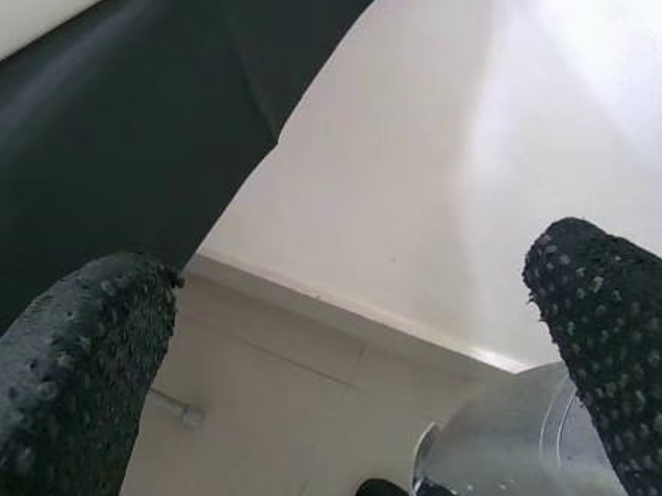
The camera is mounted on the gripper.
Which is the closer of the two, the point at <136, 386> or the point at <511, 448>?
the point at <136, 386>

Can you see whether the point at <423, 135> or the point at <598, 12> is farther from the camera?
the point at <423, 135>

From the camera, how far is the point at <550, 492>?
33.4 centimeters

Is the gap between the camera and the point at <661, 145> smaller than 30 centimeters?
no

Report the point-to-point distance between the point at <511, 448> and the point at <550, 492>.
3.3 centimeters

